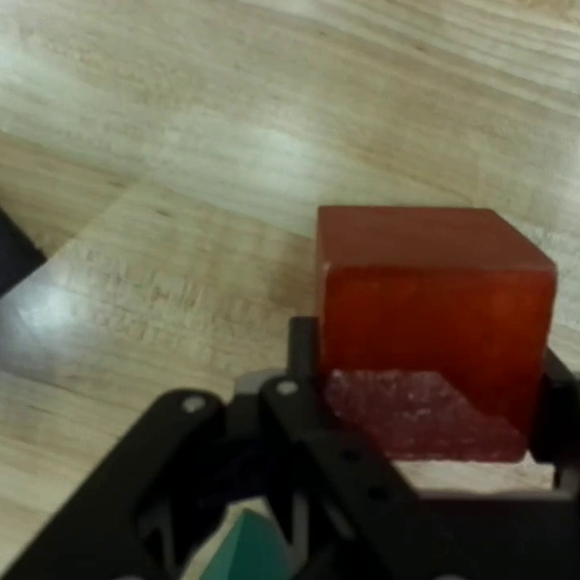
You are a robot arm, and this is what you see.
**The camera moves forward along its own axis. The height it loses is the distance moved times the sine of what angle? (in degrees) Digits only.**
70

